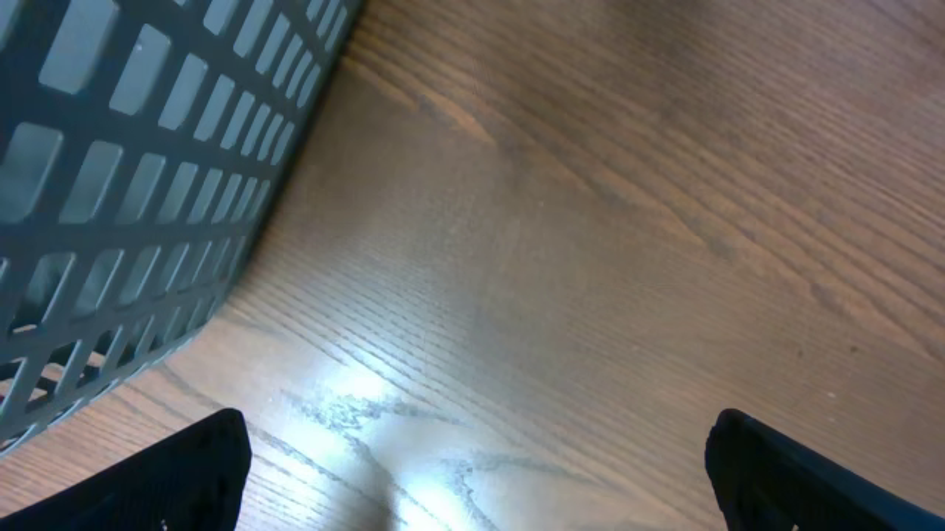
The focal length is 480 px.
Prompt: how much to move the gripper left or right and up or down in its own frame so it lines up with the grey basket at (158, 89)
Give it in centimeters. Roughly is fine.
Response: Left by 10cm, up by 6cm.

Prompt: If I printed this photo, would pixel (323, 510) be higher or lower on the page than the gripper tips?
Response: Lower.

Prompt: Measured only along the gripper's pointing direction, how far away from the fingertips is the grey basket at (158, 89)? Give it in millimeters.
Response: 87mm.

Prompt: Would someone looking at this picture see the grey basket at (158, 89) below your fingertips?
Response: No.

